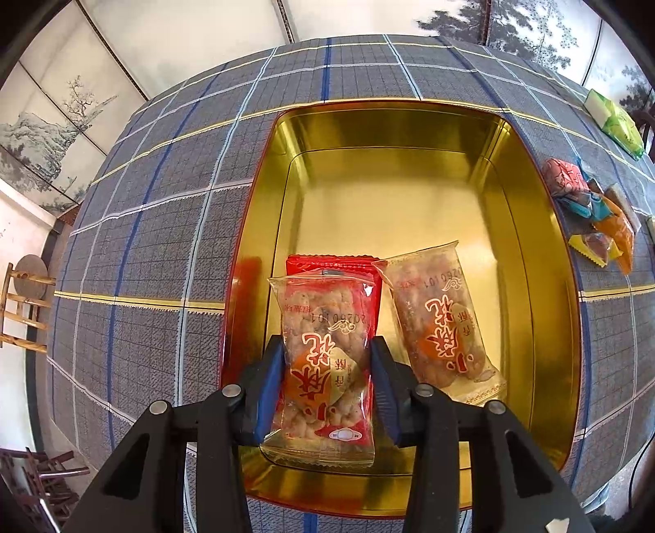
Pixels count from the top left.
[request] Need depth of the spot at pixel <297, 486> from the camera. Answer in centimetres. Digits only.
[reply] 11.5
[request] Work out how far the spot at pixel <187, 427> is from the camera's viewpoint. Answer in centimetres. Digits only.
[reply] 6.1
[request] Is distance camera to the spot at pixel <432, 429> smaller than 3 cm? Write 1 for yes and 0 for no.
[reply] 0
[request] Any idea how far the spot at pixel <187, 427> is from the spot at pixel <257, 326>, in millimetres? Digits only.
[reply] 78
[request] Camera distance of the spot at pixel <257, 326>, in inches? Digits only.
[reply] 5.3
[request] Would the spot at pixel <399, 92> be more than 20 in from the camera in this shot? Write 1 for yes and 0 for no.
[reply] 0
